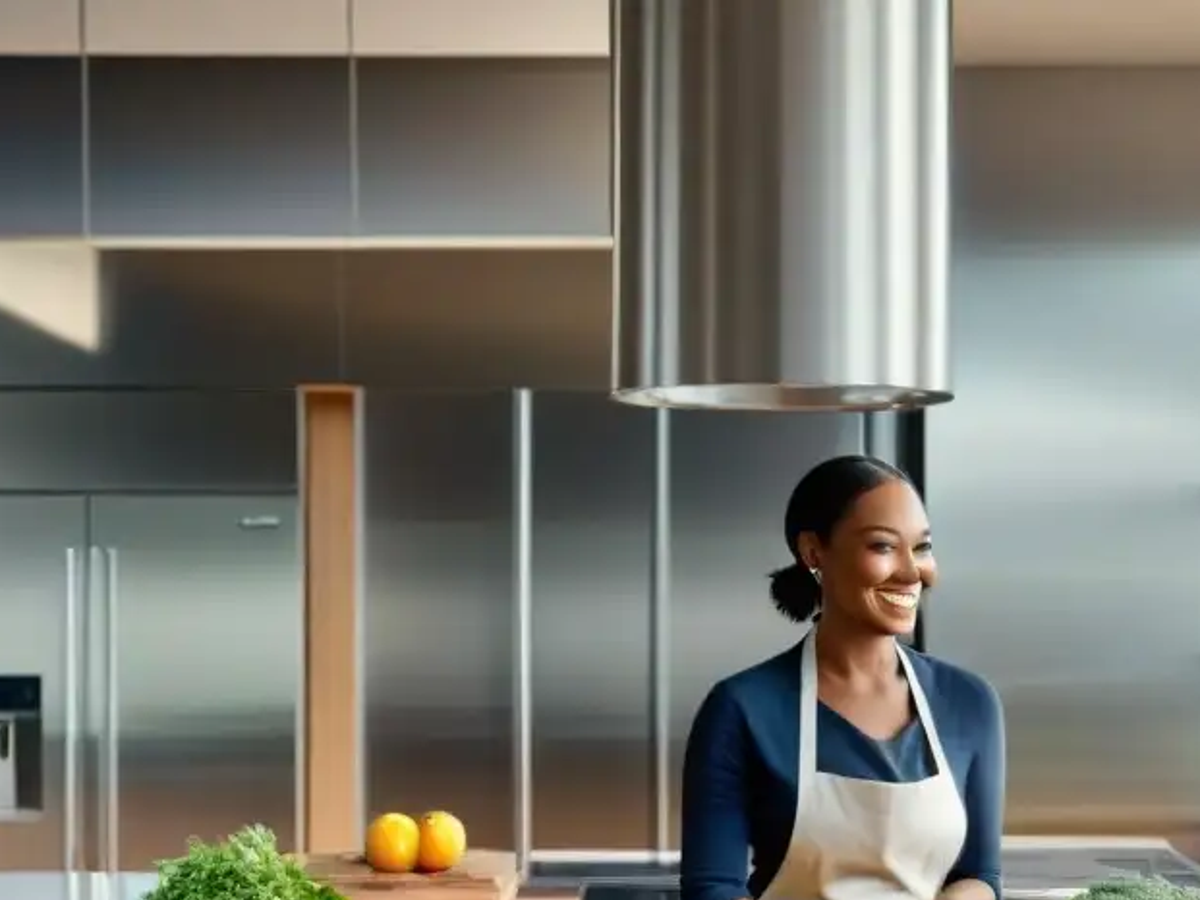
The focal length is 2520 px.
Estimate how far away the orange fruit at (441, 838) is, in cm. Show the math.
Opposite edges: (441, 810), (441, 872)
True size ≈ 11.4 cm
Apparent size = 872 - 810 = 62 px
Distance = focal length * true size / apparent size = 2520 * 11.4 / 62 = 463.4 cm
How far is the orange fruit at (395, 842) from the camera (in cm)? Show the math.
Opposite edges: (392, 811), (393, 873)
True size ≈ 11.3 cm
Apparent size = sqrt((393 - 392)^2 + (873 - 811)^2) = 62 px
Distance = focal length * true size / apparent size = 2520 * 11.3 / 62 = 459.3 cm
